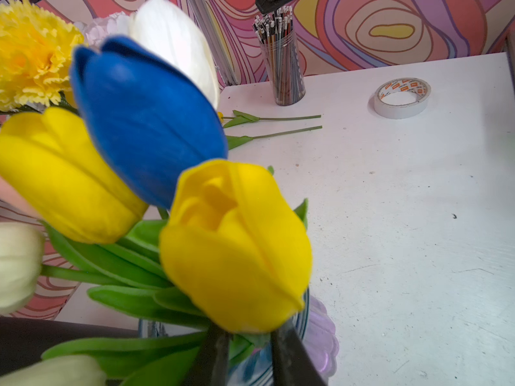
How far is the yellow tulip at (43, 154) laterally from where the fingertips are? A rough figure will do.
left: 6 cm

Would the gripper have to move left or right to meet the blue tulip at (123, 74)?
left

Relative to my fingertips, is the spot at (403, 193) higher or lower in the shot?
higher

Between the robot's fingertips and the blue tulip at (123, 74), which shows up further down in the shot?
the robot's fingertips

